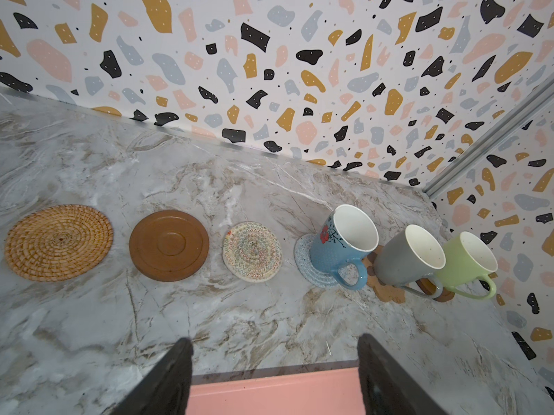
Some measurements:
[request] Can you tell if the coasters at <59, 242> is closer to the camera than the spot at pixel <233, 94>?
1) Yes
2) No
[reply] 1) Yes
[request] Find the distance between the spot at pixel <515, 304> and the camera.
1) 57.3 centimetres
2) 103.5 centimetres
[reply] 1) 57.3 centimetres
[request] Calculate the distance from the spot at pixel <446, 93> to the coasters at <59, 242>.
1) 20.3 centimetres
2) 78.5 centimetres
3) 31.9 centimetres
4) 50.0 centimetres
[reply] 2) 78.5 centimetres
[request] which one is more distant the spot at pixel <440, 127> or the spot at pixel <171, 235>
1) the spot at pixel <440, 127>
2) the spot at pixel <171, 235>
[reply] 1) the spot at pixel <440, 127>
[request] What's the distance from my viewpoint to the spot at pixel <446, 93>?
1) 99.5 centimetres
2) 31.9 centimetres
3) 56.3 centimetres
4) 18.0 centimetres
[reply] 3) 56.3 centimetres
